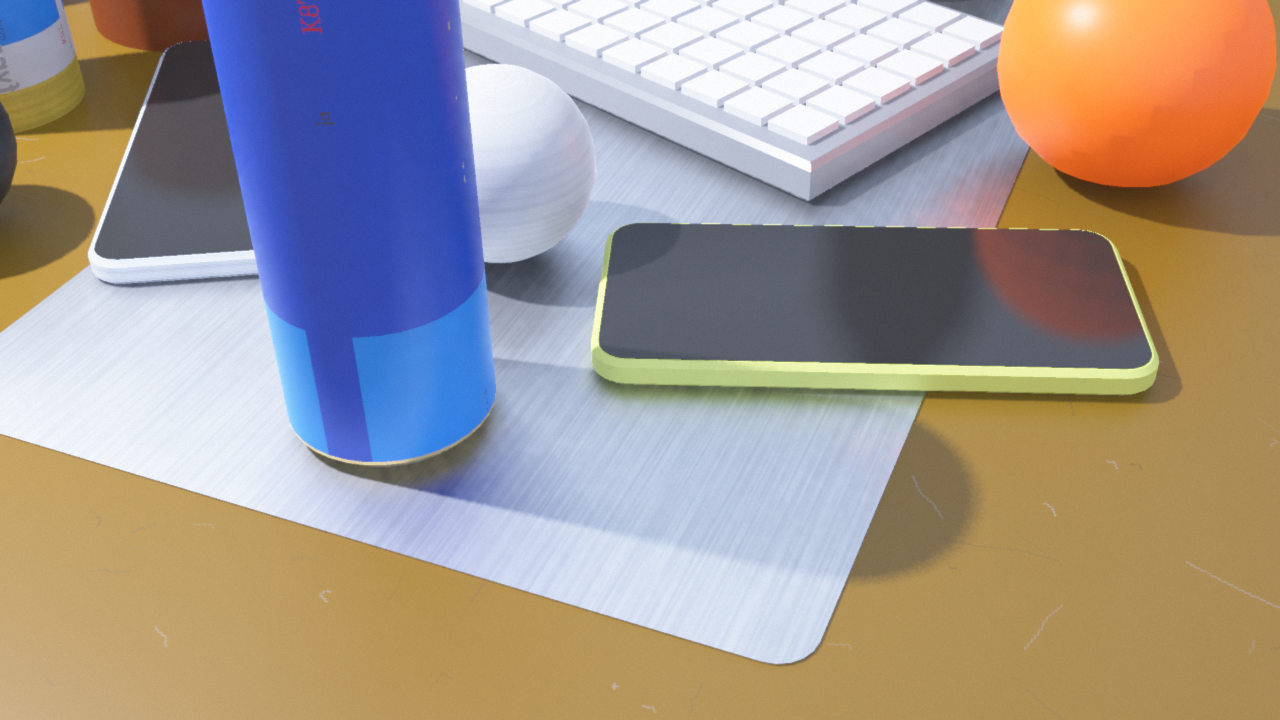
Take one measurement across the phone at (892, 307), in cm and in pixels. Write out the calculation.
Real span: about 14.7 cm
Opposite edges: (597, 301), (1141, 313)
Apparent span = sqrt((1141 - 597)^2 + (313 - 301)^2) = 544 px
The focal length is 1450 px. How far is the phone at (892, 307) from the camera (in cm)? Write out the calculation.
Depth = focal length * real span / apparent span = 1450 * 14.7 / 544 = 39.2 cm
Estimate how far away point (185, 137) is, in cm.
48.0
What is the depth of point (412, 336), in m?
0.332
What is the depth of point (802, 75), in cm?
49.0
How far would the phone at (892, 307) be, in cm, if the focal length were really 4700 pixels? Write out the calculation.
Depth = focal length * real span / apparent span = 4700 * 14.7 / 544 = 127.0 cm
